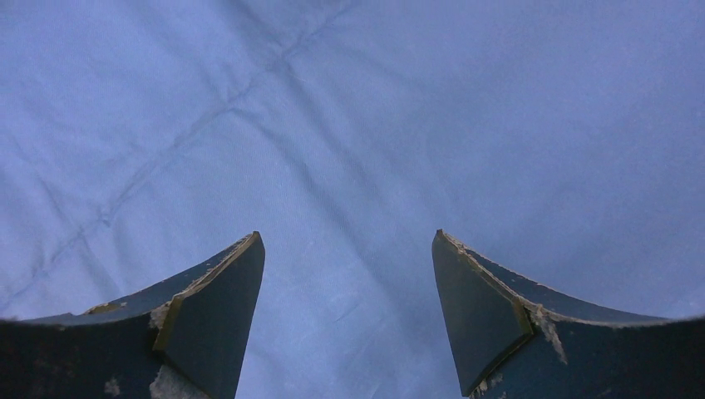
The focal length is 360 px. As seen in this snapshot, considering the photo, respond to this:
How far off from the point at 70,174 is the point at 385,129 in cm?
24.1

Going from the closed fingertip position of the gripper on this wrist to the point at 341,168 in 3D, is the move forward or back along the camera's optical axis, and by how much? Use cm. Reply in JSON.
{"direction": "forward", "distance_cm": 10.5}

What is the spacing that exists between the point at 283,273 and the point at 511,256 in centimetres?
15.6

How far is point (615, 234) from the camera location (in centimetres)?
23.5

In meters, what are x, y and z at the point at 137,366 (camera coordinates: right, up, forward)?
(-0.037, -0.029, 0.062)

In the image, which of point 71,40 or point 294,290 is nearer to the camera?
point 294,290

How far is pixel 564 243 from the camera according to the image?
0.779 ft

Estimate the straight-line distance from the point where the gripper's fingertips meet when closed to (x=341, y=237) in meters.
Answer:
0.101

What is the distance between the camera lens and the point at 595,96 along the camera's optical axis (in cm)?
24.4

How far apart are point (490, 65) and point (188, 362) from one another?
0.256 m

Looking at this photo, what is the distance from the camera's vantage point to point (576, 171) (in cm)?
24.1

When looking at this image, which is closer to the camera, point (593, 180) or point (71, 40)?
point (593, 180)

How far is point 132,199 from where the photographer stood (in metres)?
0.265

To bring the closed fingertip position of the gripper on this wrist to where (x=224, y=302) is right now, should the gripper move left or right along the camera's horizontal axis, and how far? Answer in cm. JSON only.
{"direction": "left", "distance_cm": 3.5}

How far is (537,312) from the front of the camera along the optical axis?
0.069m

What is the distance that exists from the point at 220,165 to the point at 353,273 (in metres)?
0.124

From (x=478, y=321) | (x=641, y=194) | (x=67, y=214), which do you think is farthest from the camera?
(x=67, y=214)

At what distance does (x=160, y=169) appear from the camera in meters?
0.266

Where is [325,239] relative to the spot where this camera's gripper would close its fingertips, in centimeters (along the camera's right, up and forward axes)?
(-1.6, -1.0, 10.1)

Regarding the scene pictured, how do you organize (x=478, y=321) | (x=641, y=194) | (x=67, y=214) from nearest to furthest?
(x=478, y=321)
(x=641, y=194)
(x=67, y=214)

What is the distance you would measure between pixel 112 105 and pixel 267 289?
0.609 ft

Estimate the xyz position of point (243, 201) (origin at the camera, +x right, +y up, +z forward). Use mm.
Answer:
(-77, -1, 258)

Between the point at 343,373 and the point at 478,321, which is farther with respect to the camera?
the point at 343,373

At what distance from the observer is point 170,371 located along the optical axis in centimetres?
7.3

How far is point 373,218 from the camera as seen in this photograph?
0.819 feet

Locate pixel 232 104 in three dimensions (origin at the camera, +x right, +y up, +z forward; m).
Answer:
(-0.088, 0.072, 0.266)

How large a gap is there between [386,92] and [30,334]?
24.2 cm
